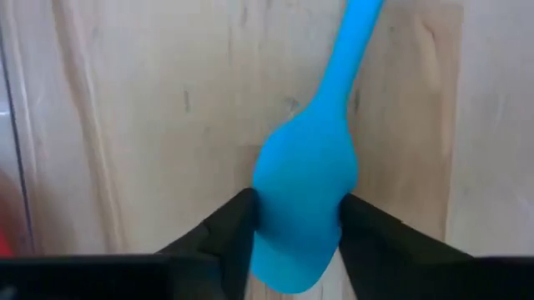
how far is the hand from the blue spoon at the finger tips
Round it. 2 centimeters
